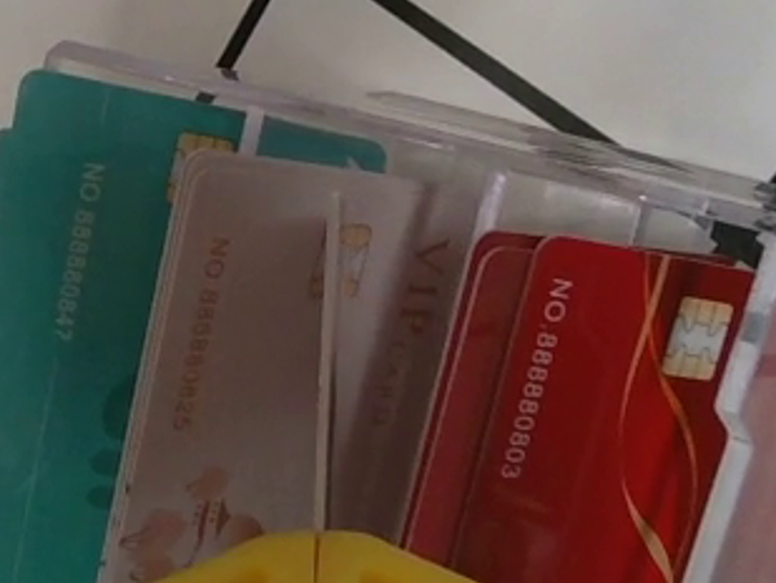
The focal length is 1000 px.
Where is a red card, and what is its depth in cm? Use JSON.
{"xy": [583, 418], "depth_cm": 12.3}
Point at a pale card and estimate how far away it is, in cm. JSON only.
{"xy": [244, 368], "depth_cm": 13.1}
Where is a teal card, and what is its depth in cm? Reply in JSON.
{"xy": [43, 418], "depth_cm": 14.8}
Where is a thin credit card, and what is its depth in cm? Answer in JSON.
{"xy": [327, 368], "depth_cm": 12.2}
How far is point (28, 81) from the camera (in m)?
0.140
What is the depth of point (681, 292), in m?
0.121
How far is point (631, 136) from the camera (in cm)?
16.3
